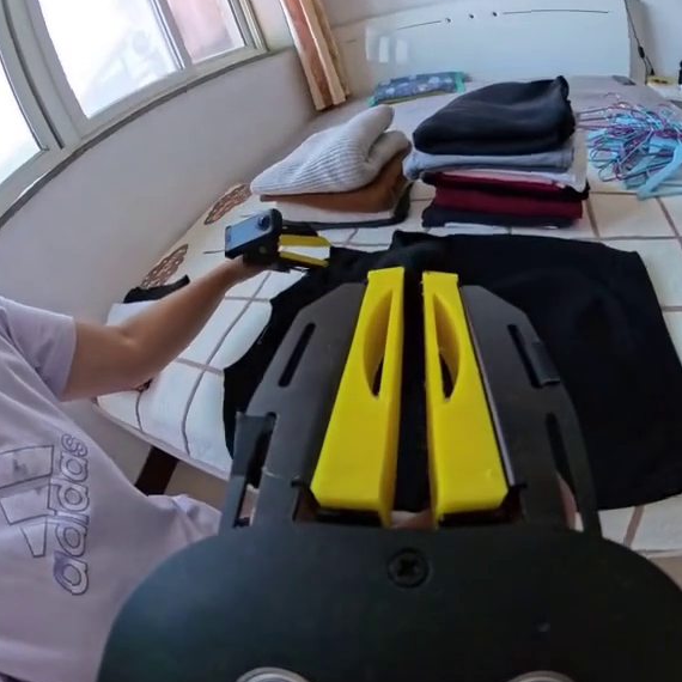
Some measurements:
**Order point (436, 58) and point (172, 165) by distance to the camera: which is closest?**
point (172, 165)

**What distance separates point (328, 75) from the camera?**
1.349 m

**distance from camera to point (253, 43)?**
1.332 m

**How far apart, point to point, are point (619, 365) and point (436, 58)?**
1.751 m

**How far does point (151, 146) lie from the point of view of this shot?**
0.908 m

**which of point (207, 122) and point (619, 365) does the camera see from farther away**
point (207, 122)

